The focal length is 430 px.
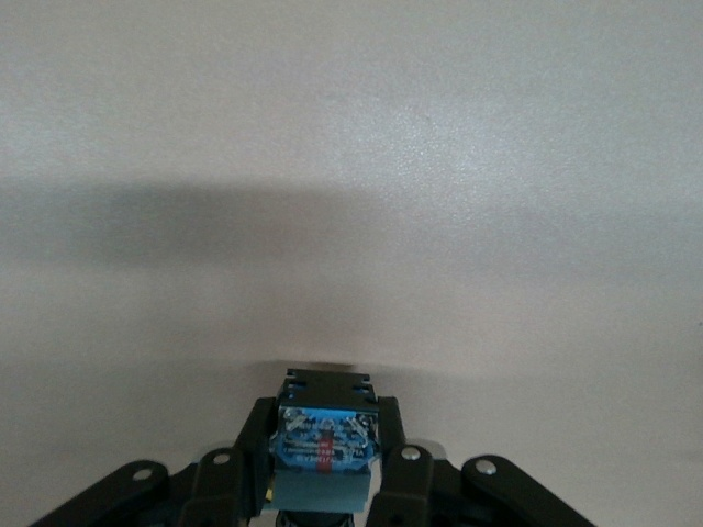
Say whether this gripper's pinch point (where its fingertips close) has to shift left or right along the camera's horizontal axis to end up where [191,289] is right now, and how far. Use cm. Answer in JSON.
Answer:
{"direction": "left", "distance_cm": 5.1}

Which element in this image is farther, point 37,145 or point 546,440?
point 546,440

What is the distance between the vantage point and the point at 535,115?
6.23 inches

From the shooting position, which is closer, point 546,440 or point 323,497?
point 323,497

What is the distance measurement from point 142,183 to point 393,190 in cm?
9.3

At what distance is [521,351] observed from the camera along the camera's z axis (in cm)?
17.6

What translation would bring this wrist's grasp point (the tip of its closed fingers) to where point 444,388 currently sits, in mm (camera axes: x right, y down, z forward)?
(48, -9, 13)

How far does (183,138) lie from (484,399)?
6.18 inches

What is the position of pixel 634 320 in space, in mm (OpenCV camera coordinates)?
(117, 23, 176)

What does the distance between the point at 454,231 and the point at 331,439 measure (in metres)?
0.088

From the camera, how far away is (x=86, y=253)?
0.518ft

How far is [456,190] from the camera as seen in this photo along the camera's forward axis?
0.531 feet

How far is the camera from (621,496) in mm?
191

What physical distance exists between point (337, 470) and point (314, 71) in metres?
0.138

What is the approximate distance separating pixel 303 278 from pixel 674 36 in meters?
0.164

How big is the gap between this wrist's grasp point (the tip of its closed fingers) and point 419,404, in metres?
0.040

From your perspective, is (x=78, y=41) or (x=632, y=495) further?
(x=632, y=495)

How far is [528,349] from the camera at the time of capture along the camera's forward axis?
17.6 cm

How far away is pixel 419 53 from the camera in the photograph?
152 mm

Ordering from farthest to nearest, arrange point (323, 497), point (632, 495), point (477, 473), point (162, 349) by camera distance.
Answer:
point (632, 495) → point (162, 349) → point (323, 497) → point (477, 473)

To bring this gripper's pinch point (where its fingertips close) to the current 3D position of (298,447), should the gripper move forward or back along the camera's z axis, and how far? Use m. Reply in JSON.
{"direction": "back", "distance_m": 0.024}

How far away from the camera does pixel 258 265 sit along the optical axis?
163 mm

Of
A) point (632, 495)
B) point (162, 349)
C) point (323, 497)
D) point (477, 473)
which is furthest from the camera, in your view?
point (632, 495)

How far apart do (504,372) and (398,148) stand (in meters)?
0.101

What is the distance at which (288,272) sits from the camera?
164 mm

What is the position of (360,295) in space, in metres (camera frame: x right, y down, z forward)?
(0.003, 0.012, 0.167)

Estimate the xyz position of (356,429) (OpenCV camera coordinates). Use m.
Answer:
(0.001, 0.054, 0.140)
